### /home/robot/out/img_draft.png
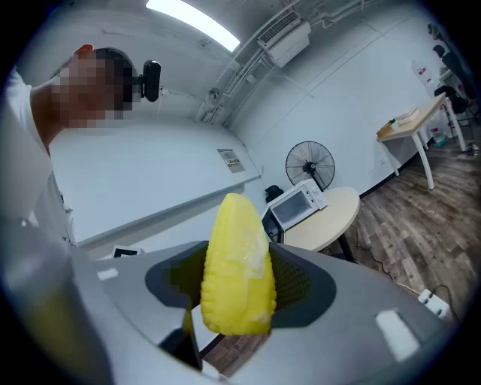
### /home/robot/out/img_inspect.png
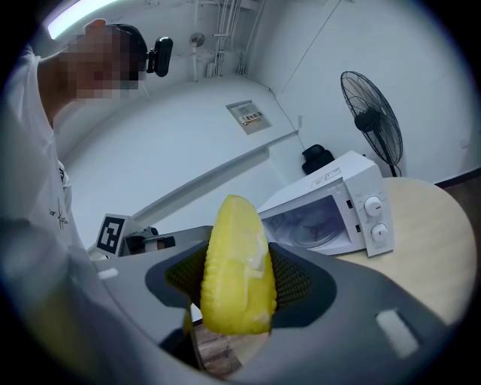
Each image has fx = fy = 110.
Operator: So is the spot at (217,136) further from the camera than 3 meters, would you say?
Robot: No
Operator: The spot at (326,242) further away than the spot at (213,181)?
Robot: No
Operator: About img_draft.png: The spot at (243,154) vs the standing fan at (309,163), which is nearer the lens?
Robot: The standing fan at (309,163)
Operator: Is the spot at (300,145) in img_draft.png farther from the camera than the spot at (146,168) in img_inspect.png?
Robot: Yes
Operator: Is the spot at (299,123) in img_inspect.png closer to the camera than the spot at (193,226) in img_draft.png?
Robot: No
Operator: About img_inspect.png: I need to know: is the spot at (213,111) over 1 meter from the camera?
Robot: Yes
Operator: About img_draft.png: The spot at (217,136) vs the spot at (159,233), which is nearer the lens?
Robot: The spot at (159,233)
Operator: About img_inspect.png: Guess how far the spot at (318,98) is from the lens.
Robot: About 1.03 meters
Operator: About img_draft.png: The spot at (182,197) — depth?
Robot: About 1.14 meters
